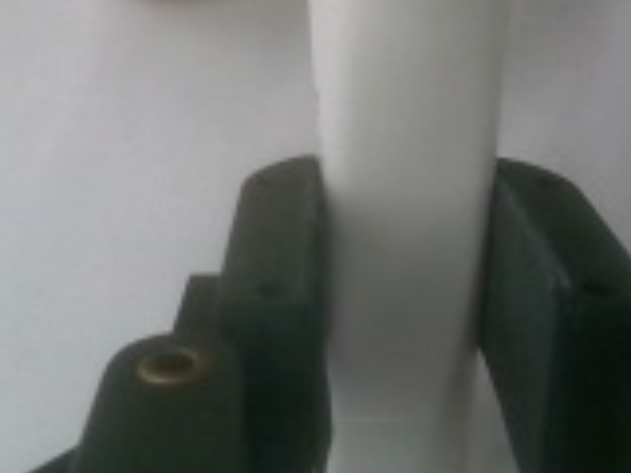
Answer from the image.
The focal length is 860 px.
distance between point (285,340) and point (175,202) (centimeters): 11
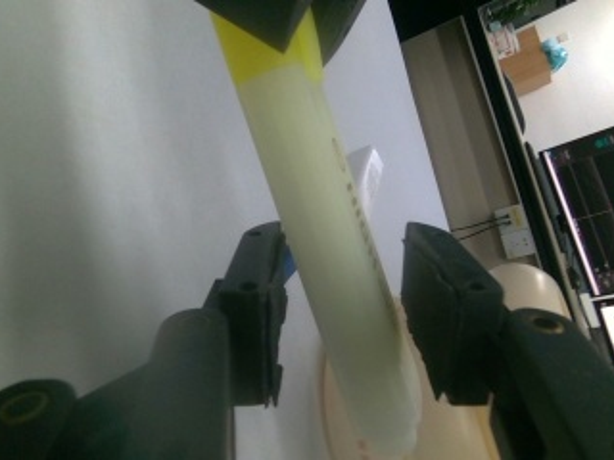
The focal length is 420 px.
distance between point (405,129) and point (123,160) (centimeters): 35
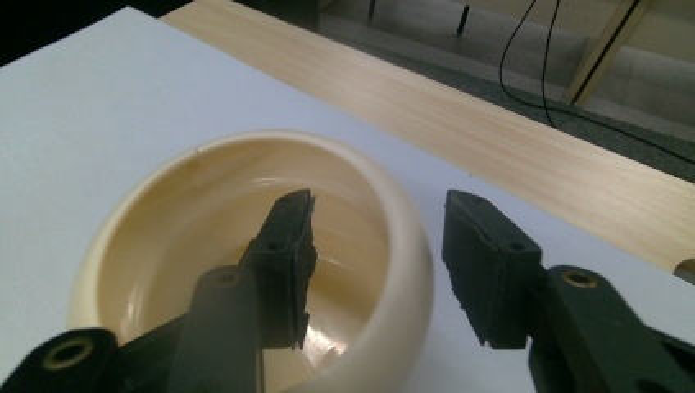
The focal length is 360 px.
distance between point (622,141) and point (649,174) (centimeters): 114
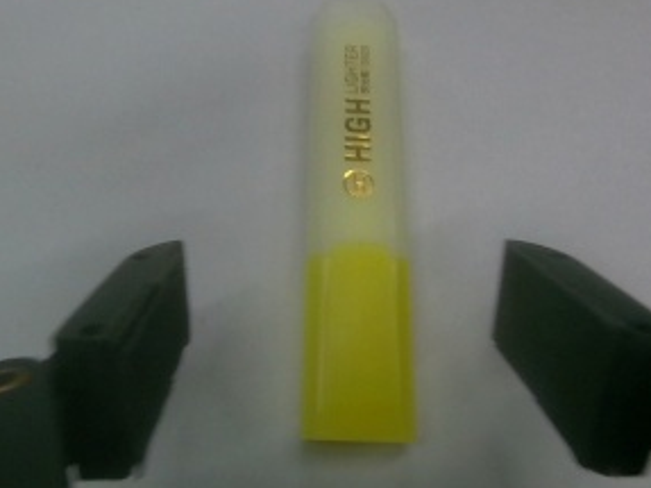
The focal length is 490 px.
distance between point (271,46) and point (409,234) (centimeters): 8
